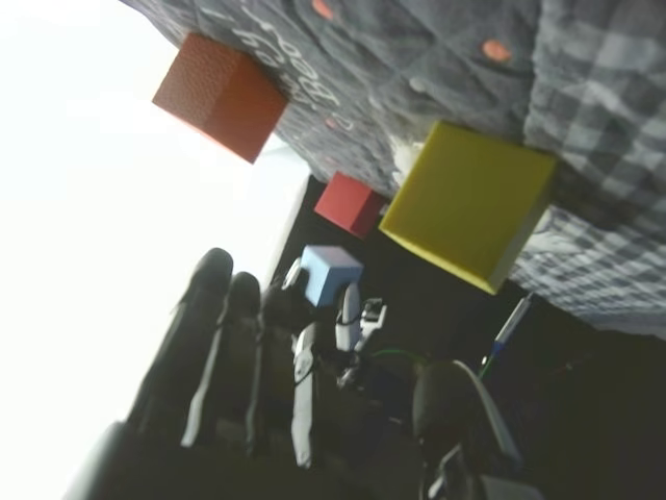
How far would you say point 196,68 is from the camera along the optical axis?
206 millimetres

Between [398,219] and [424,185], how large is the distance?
17 millimetres

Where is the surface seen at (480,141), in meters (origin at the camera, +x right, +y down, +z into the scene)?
(0.052, -0.055, 0.136)

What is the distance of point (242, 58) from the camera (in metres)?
0.196

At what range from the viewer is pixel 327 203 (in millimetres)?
428

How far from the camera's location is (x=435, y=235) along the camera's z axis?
14.1cm

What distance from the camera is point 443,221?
140 millimetres

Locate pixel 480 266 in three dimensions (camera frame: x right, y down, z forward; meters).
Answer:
(0.051, -0.007, 0.133)

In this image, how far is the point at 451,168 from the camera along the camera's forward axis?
5.49 inches

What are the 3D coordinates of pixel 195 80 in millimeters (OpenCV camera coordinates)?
(-86, -120, 205)

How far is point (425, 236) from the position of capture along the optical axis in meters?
0.142

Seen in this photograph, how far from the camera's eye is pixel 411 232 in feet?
0.475

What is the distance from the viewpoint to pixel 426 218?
14.2cm
